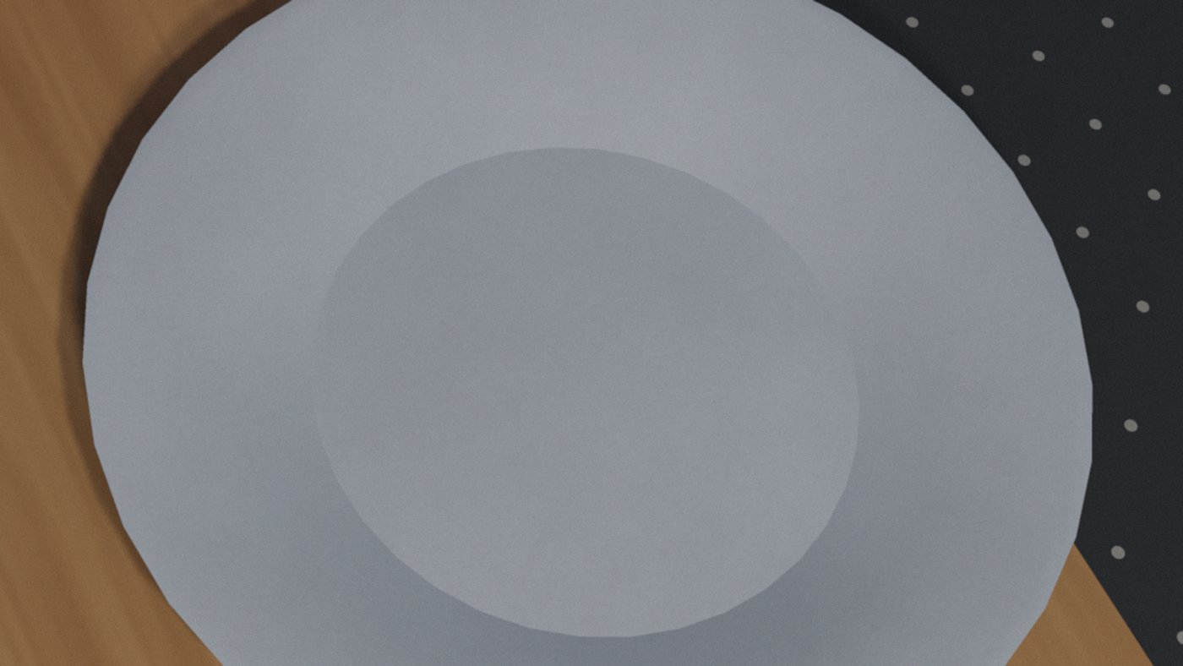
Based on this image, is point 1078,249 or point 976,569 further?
point 1078,249

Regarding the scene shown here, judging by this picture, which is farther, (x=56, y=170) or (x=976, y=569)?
(x=56, y=170)

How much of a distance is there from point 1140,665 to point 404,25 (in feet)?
0.549

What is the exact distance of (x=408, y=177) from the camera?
1.310ft

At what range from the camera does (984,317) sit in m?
0.392

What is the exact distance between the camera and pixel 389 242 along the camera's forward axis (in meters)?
0.393

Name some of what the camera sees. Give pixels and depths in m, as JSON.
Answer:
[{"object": "plate", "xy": [584, 346], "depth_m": 0.389}]

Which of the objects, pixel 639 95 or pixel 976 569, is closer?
pixel 976 569

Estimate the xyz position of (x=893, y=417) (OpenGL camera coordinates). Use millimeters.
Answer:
(51, -14, -388)

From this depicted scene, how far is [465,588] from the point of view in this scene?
14.32 inches

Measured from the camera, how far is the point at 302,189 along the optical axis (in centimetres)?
38.9

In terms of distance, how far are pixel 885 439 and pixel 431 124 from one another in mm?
97

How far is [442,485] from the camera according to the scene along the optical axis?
0.372m

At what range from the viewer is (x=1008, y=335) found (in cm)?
39.0

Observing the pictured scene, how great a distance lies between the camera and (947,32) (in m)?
0.440

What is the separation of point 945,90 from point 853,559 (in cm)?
10.6

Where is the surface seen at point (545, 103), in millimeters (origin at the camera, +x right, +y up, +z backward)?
(-8, 41, -408)

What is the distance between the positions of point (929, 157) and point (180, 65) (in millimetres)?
135
